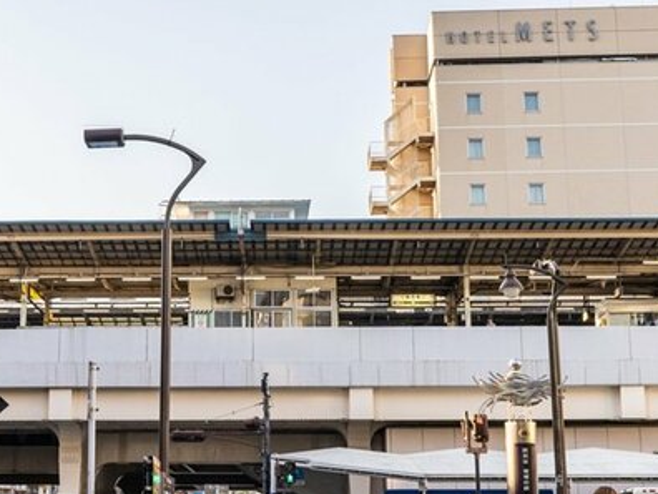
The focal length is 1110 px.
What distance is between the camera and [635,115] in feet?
209

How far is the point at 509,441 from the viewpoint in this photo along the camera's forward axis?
27.3m

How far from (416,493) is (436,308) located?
1108 cm

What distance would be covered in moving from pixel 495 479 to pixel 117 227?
1629 cm

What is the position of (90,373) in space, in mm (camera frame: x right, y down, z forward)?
(-2517, 1329, 11531)

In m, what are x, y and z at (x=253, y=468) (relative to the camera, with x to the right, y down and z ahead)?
(-3.17, 9.26, 45.94)

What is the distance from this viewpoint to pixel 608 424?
1699 inches

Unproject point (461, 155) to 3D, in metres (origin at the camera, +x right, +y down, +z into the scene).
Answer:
(7.38, -5.09, 63.64)

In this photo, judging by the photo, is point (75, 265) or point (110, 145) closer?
point (110, 145)

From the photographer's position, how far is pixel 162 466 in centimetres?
1514

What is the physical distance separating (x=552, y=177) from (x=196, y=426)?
95.5 feet

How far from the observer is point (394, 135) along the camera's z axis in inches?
2759

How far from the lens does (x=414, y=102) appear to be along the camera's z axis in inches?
2738

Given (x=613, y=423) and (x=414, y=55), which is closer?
(x=613, y=423)

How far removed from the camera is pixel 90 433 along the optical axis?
10955mm

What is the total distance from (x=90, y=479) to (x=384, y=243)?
3227 cm

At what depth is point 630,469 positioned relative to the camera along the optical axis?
32.9 meters

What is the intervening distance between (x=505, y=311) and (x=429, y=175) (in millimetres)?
20745

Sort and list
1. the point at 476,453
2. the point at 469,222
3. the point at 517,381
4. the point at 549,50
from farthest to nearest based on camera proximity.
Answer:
the point at 549,50, the point at 469,222, the point at 517,381, the point at 476,453

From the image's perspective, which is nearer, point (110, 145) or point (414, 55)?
point (110, 145)

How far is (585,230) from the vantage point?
138 ft

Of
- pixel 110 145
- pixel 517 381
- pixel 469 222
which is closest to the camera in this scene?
pixel 110 145

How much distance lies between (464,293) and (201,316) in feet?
35.6
